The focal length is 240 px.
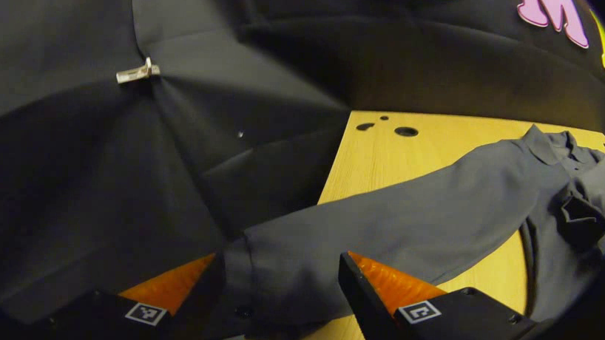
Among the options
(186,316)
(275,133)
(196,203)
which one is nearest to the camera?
(186,316)

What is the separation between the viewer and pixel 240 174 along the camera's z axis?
55.4cm

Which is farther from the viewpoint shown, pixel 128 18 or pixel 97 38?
pixel 128 18

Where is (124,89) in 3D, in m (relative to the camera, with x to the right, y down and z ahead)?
(-0.331, -0.166, 0.326)

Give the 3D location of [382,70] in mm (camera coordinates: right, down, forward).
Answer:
(193, -258, 485)

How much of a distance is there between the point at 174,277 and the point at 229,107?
0.472 m

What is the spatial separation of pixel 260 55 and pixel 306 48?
108 mm

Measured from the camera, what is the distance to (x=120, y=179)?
1.156 feet

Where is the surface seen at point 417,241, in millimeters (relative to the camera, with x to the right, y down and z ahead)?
(127, 90, 228)

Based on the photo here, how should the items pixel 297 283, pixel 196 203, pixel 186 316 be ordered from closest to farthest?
pixel 186 316 → pixel 297 283 → pixel 196 203

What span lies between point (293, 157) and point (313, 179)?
0.094 m

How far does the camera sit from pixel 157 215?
0.420 meters

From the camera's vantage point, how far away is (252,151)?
1.857 feet

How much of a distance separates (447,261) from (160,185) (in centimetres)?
50.7

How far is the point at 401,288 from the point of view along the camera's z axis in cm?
9.3

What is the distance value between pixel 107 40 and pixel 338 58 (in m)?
0.496

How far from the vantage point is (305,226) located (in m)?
0.267

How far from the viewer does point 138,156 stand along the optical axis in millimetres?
383

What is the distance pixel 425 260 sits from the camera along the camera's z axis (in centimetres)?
20.4

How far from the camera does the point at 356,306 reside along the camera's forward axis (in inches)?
3.92

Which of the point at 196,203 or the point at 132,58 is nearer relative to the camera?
the point at 132,58

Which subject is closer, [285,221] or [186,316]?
[186,316]

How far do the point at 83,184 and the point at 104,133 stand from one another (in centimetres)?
11.5
